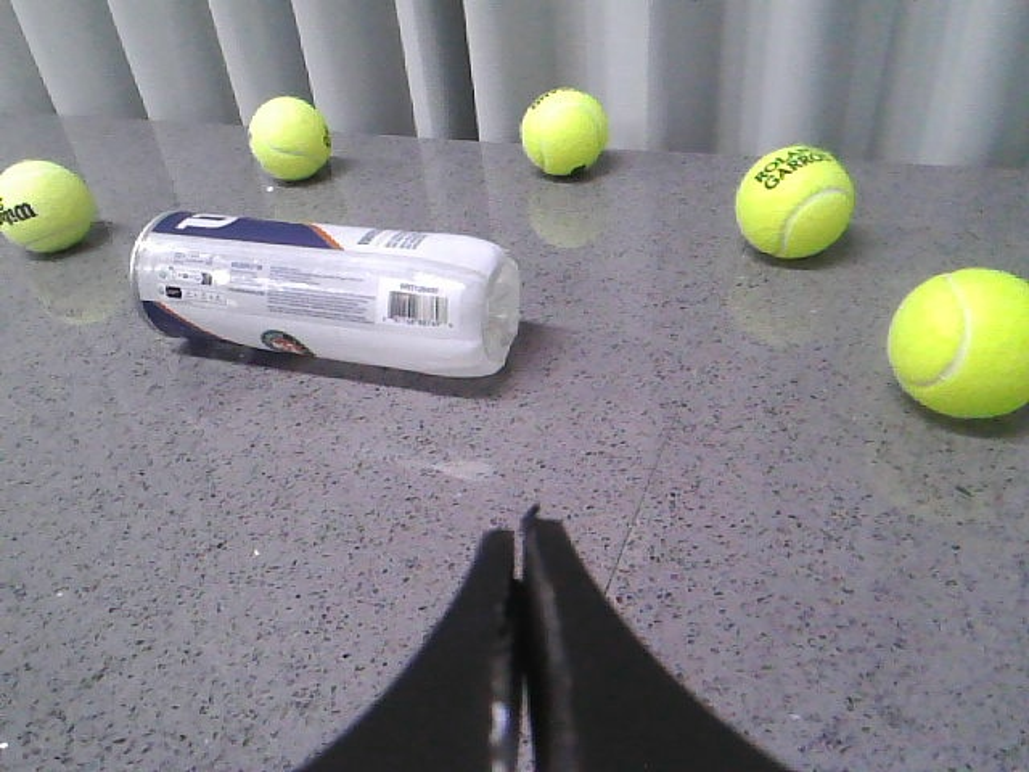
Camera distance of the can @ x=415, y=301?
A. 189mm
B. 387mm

B. 387mm

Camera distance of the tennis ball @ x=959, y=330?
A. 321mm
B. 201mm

A. 321mm

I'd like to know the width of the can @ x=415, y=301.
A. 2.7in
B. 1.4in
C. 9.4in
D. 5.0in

A. 2.7in

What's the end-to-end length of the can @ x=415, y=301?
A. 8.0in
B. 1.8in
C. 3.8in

A. 8.0in

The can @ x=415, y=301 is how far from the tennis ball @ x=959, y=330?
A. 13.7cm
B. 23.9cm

B. 23.9cm

